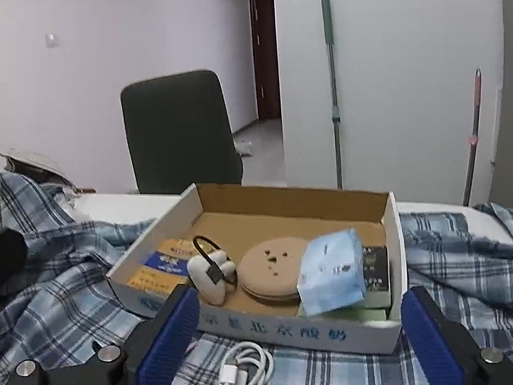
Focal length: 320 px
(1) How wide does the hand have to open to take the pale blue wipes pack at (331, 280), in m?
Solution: 0.044 m.
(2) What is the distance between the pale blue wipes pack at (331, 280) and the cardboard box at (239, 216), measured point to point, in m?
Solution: 0.215 m.
